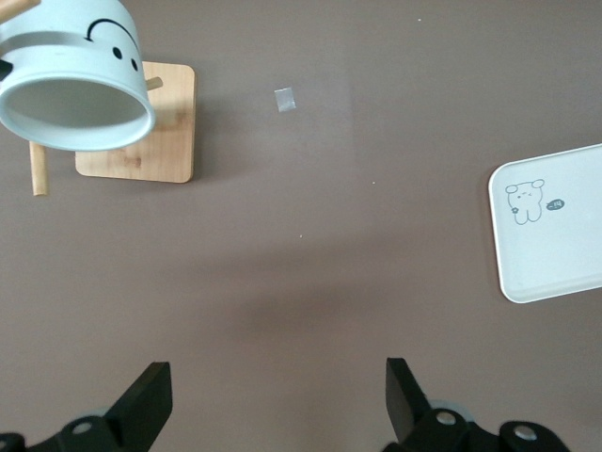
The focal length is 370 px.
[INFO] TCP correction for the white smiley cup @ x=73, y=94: 17.1 cm to the left, 15.8 cm up.
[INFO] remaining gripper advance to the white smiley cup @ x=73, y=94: 13.4 cm.
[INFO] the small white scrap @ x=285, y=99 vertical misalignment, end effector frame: 21.7 cm up.
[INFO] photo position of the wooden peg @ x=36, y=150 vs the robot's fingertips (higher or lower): Higher.
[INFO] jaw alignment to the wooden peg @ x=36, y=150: 20.3 cm to the left, 11.5 cm up.
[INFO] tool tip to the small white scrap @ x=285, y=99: 43.4 cm.
